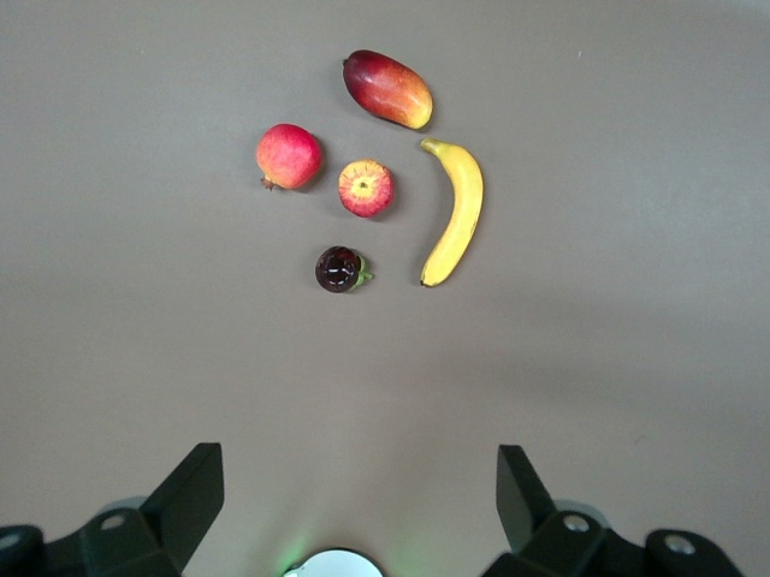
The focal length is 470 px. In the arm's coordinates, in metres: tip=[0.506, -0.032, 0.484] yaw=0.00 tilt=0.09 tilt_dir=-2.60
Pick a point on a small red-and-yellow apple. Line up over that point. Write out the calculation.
Small red-and-yellow apple: pixel (365, 189)
Spot straight below the gripper: (409, 290)
Offset right in the image ~ -0.048 m
Offset up in the image ~ 0.134 m
Image right, in the arm's axes = (cos(yaw), sin(yaw)) = (cos(0.00), sin(0.00)) = (1.000, 0.000)
Image up, in the arm's axes = (-sin(yaw), cos(yaw)) = (0.000, 1.000)
Move = offset right * image right + offset up * image up = -0.048 * (1.000, 0.000) + 0.134 * (0.000, 1.000) = (-0.048, 0.134) m
New position = tip + move = (0.506, -0.032) + (-0.048, 0.134) = (0.458, 0.102) m
Distance to move = sqrt((-0.048)**2 + 0.134**2) = 0.142 m
Lined up already (within 0.02 m)? 0.142 >= 0.02, so no
